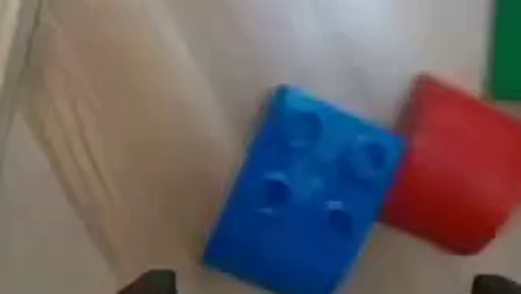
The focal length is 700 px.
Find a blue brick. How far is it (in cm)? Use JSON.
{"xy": [314, 179], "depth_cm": 15.7}
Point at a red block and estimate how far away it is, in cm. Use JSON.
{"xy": [457, 192], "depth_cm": 15.9}
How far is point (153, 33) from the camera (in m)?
0.17
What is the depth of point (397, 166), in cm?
15.7
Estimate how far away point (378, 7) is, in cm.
17.3
